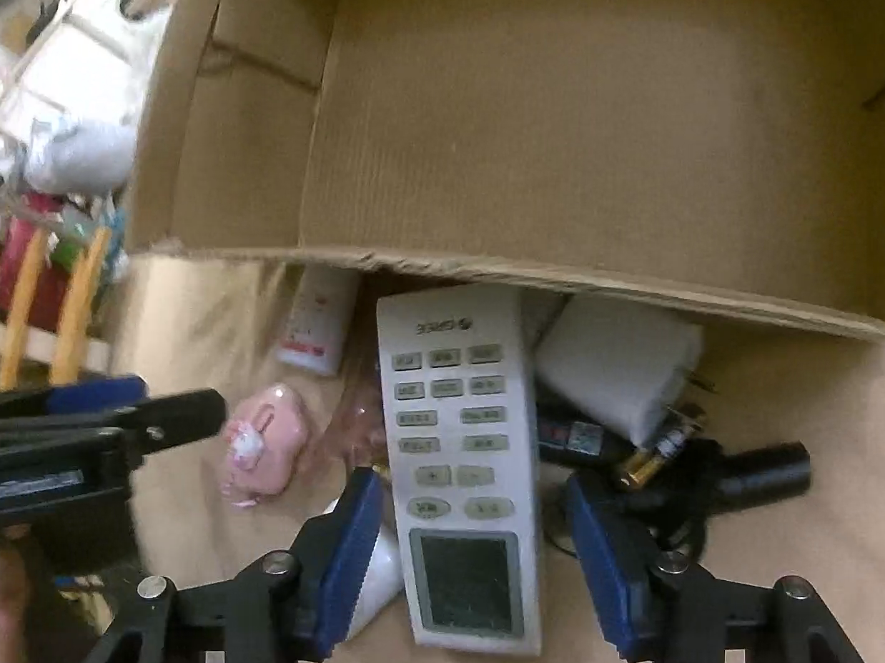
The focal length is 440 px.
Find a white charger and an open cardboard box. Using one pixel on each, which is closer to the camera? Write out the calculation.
White charger: pixel (615, 366), depth ≈ 12.7 cm
Open cardboard box: pixel (586, 123), depth ≈ 15.4 cm
Comparison: 12.7 < 15.4
Answer: white charger
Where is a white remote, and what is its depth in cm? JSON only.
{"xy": [465, 445], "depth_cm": 12.9}
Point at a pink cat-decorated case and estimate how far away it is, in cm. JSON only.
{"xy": [268, 438], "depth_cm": 17.9}
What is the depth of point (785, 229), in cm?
13.0
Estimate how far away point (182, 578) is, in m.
0.197
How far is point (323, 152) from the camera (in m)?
0.199
